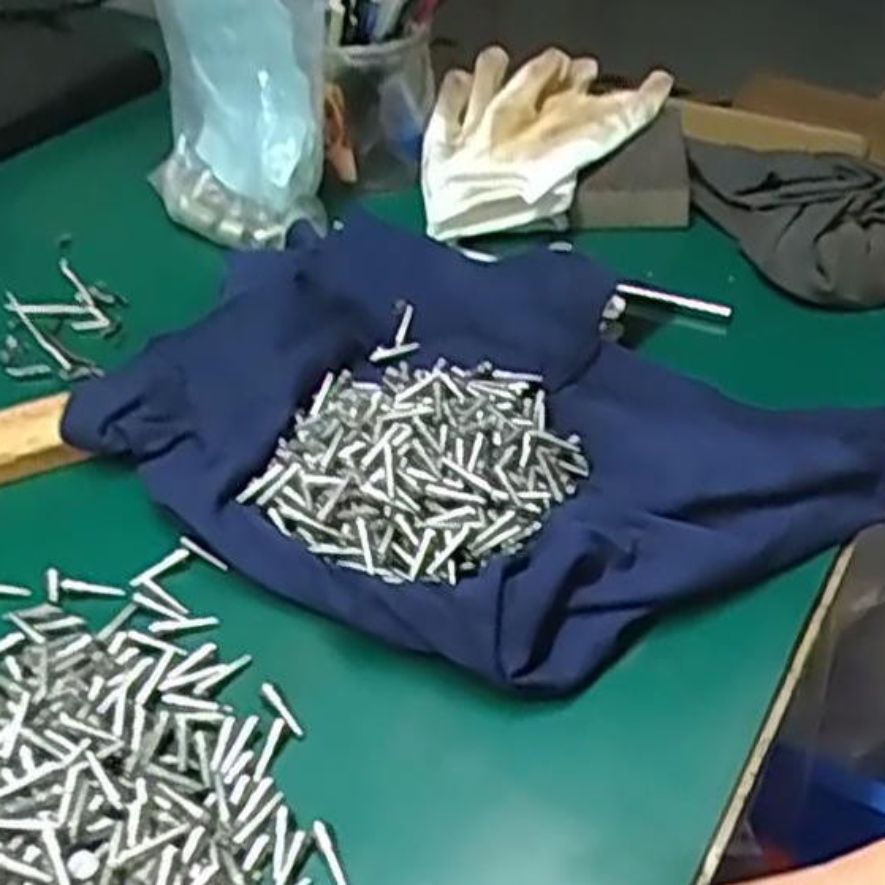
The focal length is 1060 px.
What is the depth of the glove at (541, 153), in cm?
64.8
